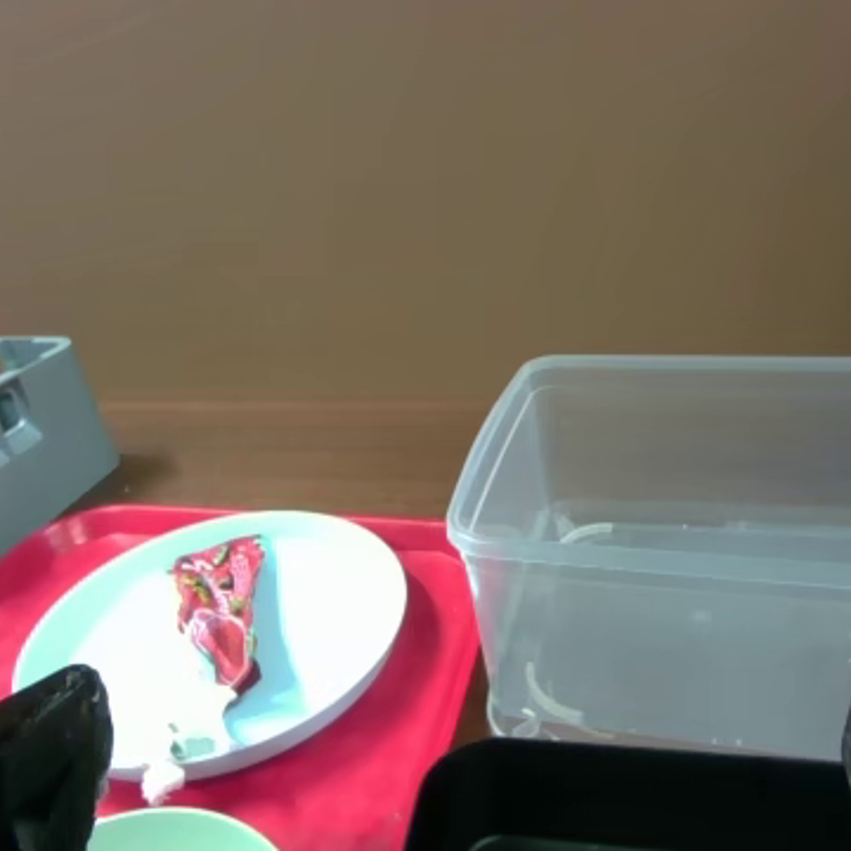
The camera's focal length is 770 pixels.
What's the straight-line gap from fingertip to the black bin at (677,793)? No need to be exact.
It's 199 millimeters.
